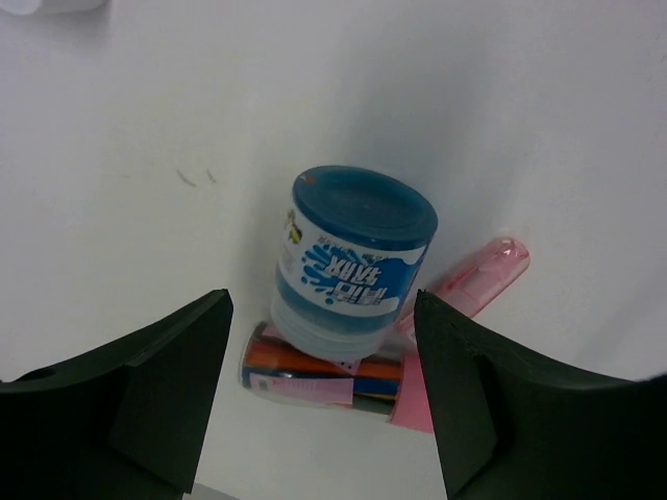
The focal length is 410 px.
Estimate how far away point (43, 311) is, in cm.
32.9
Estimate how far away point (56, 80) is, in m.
0.215
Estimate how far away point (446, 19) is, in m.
0.162
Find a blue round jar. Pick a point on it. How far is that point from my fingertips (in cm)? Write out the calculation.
Where the fingertips would meet: at (318, 301), depth ~ 14.9 cm
Blue round jar: at (360, 229), depth ~ 15.4 cm
Ahead = object depth - fingertip depth = 15.4 - 14.9 = 0.5 cm
Right of the fingertips ~ 1.5 cm
Down from the fingertips ~ -2.6 cm
Straight-line distance = sqrt(ahead**2 + right**2 + down**2) = sqrt(0.5**2 + 1.5**2 + (-2.6)**2) = 3.0 cm
